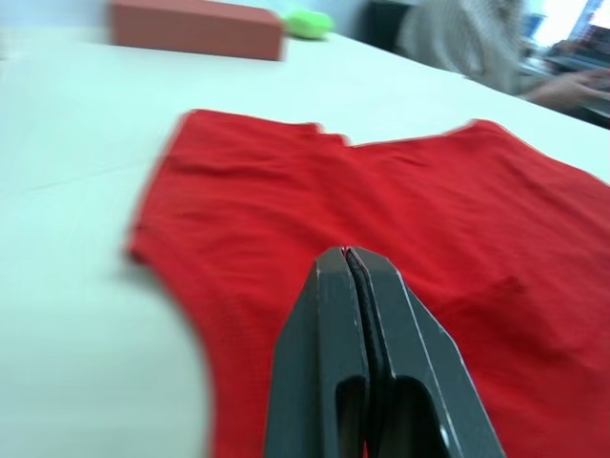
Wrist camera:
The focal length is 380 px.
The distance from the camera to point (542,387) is 16.6 centimetres.
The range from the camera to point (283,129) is 33.8 centimetres.
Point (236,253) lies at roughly 20.2 centimetres from the camera.
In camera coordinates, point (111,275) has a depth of 18.6 centimetres.
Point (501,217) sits 29.3 centimetres from the camera.
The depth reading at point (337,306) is 6.6 centimetres.
